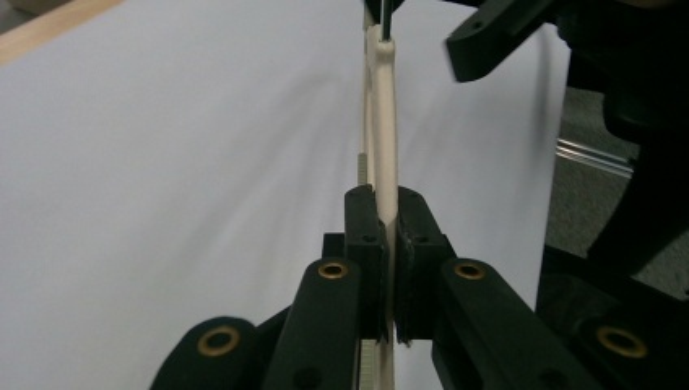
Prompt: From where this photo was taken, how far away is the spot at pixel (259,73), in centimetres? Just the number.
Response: 33.8

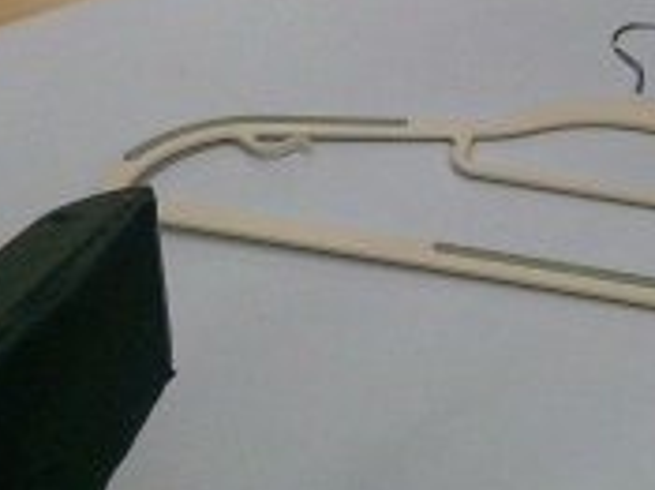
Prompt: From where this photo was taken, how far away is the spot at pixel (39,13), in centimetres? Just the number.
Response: 48.1

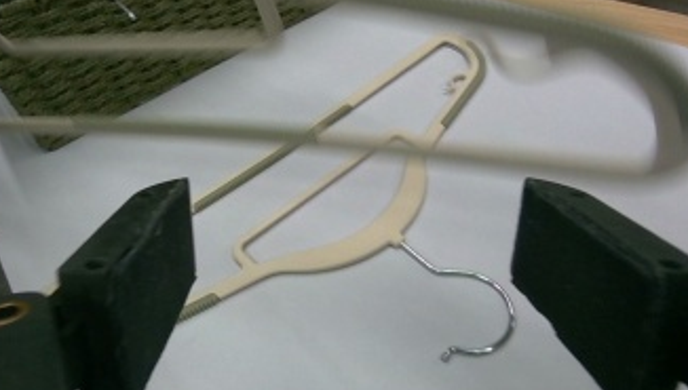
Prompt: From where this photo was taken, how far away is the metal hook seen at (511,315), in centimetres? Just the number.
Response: 24.0

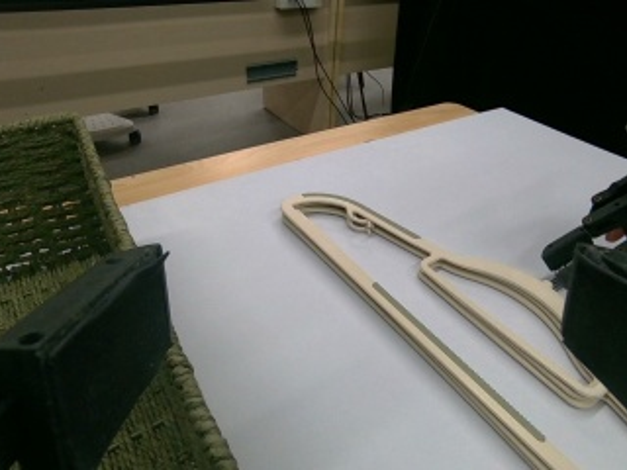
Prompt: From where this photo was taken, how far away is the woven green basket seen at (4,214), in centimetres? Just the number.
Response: 31.0

